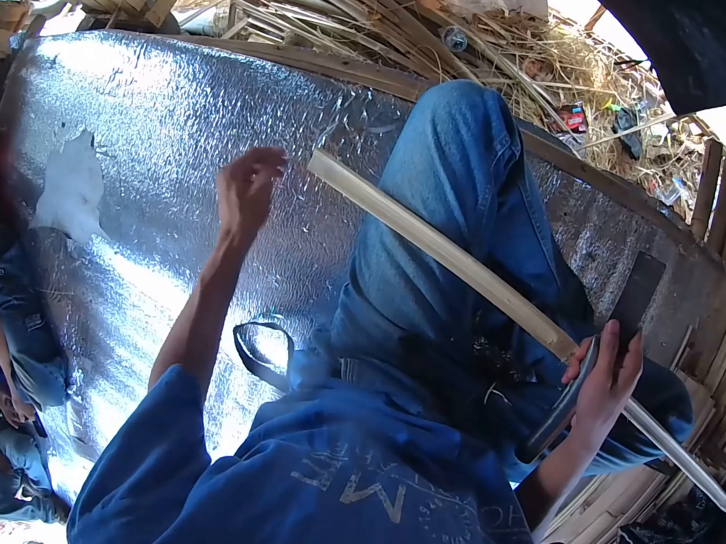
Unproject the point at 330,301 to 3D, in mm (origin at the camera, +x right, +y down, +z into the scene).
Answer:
(-48, 43, 499)

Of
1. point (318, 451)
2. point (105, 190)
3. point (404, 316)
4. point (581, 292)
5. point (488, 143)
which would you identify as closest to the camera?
point (318, 451)

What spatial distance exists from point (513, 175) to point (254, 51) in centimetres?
43.8

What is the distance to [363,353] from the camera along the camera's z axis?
15.56 inches

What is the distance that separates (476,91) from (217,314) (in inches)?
14.92

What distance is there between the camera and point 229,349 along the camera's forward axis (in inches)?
21.94

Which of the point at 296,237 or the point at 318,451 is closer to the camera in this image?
the point at 318,451

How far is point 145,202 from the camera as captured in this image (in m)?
0.49

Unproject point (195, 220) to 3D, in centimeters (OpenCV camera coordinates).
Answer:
(-26.1, -7.8, 48.4)

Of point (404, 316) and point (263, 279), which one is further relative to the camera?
point (263, 279)

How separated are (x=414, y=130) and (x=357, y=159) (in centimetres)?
12.7

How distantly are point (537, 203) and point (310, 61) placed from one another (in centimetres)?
39.2

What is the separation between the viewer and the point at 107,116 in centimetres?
46.6

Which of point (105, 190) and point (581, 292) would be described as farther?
point (105, 190)

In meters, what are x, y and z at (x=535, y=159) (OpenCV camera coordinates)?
(0.264, -0.168, 0.452)

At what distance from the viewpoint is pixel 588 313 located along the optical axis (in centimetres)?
43.1

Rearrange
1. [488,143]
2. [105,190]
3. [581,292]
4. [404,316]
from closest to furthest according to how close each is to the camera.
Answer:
1. [488,143]
2. [404,316]
3. [581,292]
4. [105,190]

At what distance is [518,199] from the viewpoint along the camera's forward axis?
0.36 metres

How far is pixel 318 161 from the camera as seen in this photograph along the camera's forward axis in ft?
1.23

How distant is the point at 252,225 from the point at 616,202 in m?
0.55

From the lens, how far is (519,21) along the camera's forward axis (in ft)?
2.39

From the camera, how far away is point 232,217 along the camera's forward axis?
353 millimetres

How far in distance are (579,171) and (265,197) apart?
461 millimetres
